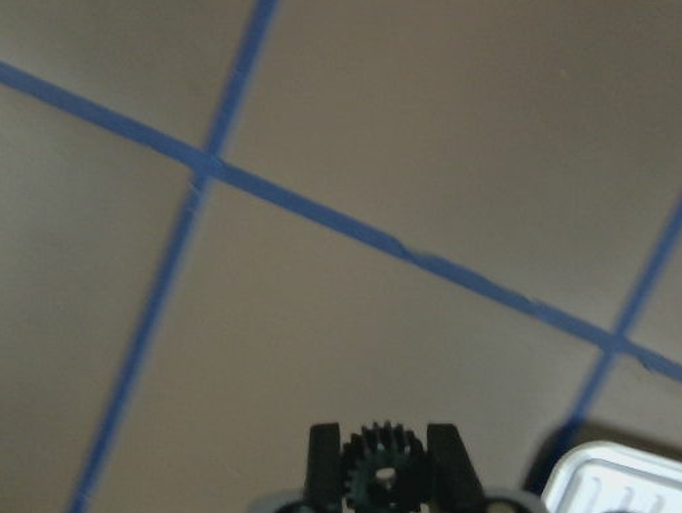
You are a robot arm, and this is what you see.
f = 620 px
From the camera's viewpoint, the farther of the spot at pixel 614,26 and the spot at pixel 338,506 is the spot at pixel 614,26.
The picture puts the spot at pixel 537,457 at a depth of 37.0 centimetres.
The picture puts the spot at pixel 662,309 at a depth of 35.0 centimetres.
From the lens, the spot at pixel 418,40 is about 31.0 centimetres away.
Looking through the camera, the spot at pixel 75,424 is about 35.5 centimetres away.
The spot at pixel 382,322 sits 34.6 centimetres from the camera.
